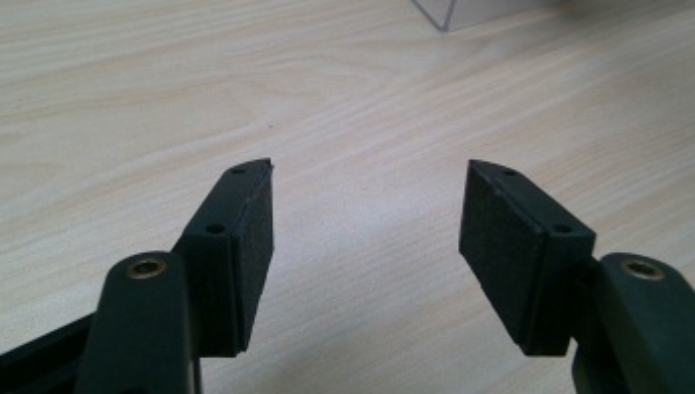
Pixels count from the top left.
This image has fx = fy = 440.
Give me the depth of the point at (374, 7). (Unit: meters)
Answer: 0.228 meters
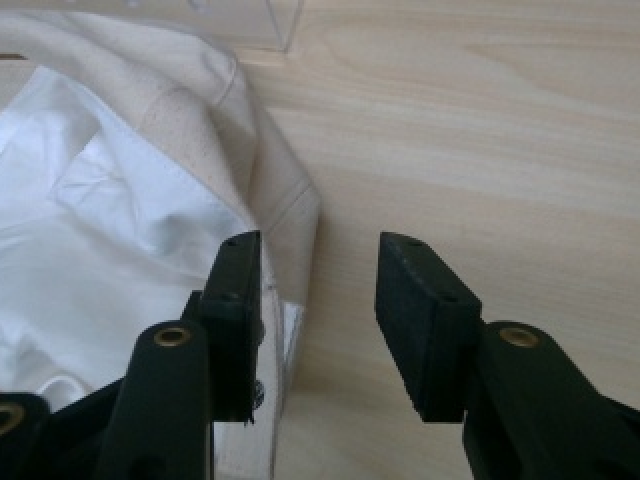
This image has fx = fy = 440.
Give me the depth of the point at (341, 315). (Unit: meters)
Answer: 0.190 meters
